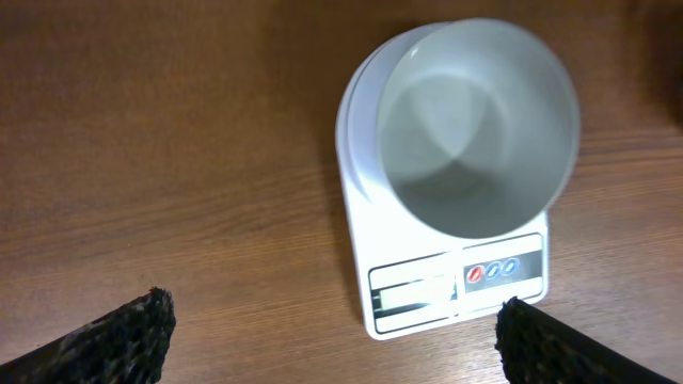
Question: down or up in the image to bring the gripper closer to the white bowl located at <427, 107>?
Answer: up

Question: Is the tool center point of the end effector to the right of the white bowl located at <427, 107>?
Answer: No

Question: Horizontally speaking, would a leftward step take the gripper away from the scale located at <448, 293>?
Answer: Yes

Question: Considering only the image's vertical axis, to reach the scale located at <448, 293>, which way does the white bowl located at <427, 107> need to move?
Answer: down

